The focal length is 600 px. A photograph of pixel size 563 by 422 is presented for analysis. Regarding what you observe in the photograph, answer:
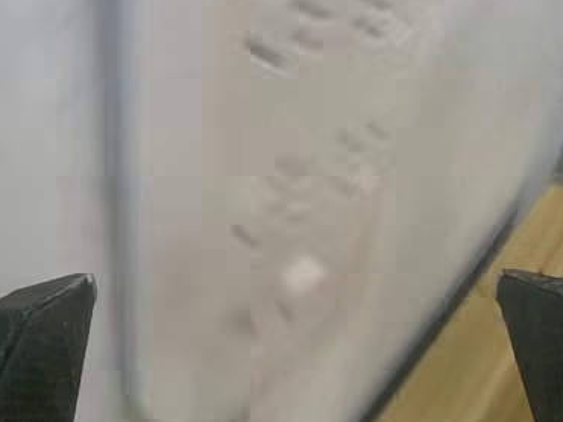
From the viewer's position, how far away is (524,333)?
0.095 metres

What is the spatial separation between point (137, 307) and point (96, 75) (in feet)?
0.155

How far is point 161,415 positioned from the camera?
0.461 feet

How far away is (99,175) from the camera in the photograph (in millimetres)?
114

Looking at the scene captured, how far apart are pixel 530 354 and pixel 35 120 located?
0.088 metres

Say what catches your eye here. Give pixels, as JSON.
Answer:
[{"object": "strip", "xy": [327, 113]}]

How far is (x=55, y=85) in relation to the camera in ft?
0.333

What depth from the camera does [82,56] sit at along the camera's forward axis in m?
0.103

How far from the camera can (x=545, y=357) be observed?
88 mm

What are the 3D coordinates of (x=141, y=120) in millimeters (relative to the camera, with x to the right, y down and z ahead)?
(-25, -16, 110)

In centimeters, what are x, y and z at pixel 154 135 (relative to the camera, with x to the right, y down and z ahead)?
(-2.4, -1.4, 11.2)

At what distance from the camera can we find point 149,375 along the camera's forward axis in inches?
5.18

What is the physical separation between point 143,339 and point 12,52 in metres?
0.062

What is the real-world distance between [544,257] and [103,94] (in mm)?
505

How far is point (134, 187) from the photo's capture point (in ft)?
0.378
